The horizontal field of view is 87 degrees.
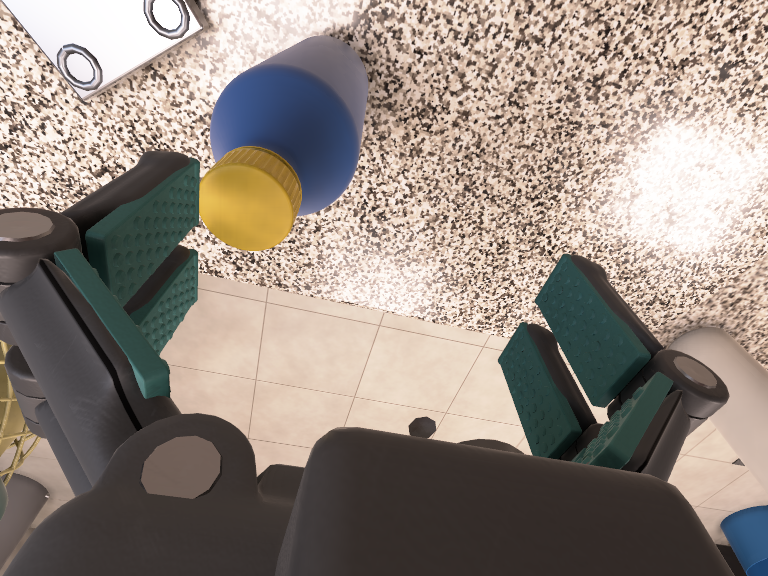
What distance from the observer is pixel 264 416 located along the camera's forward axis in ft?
6.44

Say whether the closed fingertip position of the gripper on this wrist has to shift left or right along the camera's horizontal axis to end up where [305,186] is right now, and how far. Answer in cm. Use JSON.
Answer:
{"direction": "left", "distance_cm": 3.1}

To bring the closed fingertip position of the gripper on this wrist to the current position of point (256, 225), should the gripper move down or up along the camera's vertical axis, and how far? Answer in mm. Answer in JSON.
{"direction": "up", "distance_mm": 19}

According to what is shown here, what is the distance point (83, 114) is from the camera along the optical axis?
14.52 inches

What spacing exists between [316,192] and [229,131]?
0.143ft

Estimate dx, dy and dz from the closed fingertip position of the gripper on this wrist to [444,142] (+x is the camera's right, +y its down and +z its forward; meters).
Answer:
(0.061, -0.134, 0.249)

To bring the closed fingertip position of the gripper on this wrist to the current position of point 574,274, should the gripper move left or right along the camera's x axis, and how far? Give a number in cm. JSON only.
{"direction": "right", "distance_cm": 6.1}

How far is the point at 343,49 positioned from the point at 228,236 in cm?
21.8

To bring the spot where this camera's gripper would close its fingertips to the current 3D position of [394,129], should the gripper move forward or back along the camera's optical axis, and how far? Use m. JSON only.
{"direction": "forward", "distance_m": 0.242}

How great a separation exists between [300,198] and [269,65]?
72 mm

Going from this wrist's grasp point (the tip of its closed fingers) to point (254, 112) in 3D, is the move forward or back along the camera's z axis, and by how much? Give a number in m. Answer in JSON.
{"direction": "forward", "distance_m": 0.033}

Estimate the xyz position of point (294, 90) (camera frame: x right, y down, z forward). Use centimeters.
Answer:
(-3.9, -8.6, 17.7)

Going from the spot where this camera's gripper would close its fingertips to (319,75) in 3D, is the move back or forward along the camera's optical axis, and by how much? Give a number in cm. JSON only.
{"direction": "forward", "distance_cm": 5.5}

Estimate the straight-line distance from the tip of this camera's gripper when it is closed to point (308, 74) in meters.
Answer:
0.11

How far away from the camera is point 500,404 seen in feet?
6.30

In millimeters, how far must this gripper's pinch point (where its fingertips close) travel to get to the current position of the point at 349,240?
315

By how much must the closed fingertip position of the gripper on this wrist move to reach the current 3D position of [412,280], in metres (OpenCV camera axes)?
(0.037, -0.005, 0.340)

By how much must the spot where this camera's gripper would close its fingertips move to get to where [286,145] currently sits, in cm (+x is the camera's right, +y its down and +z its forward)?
(-3.6, -5.4, 2.9)

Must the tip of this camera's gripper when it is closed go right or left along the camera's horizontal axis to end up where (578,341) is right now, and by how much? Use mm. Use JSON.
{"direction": "right", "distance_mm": 59}

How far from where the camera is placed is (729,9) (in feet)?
1.07
